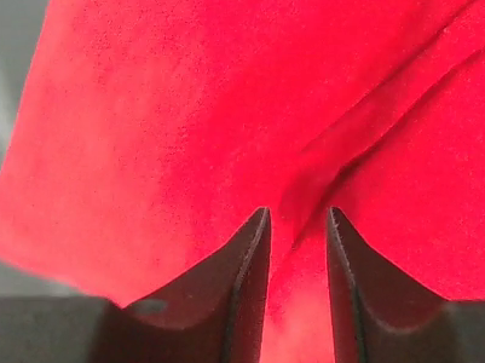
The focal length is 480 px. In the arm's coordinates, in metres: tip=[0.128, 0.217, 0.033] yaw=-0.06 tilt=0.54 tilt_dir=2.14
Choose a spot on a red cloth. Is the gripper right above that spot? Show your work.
Red cloth: at (434, 49)
Spot straight below the gripper: (302, 209)
Offset right in the picture ≈ 0.035 m
Offset up in the picture ≈ 0.053 m
Picture right, in the arm's axes = (cos(yaw), sin(yaw)) = (cos(-0.06), sin(-0.06)) = (0.998, -0.060)
Picture up, in the arm's axes = (-sin(yaw), cos(yaw)) = (0.060, 0.998)
Move = offset right · picture right + offset up · picture up = 0.035 · (0.998, -0.060) + 0.053 · (0.060, 0.998) = (0.038, 0.051) m
Target = tip + move = (0.128, 0.217) + (0.038, 0.051) = (0.166, 0.268) m
Distance to move = √(0.038² + 0.051²) = 0.064 m
Lined up (within 0.02 m)? 0.064 ≥ 0.02, so no
